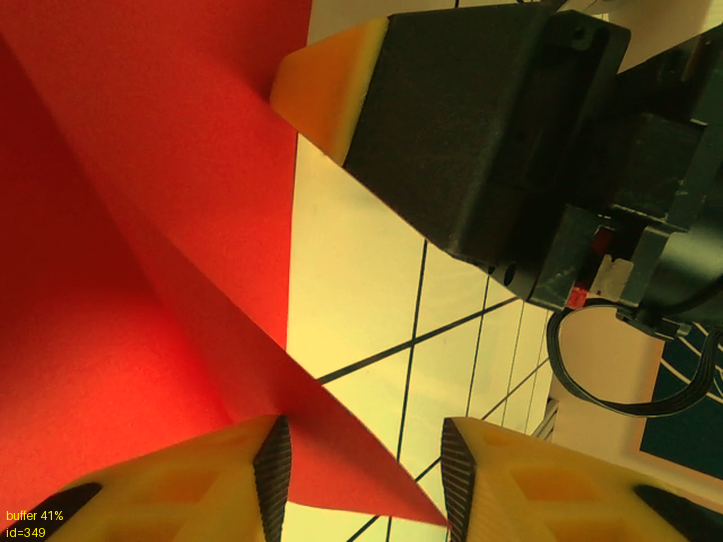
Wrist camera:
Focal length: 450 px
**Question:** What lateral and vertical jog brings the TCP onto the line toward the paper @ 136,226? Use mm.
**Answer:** Needs 57 mm to the left and 33 mm up to point at the paper @ 136,226.

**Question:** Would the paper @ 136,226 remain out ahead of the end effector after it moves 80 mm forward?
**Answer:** No.

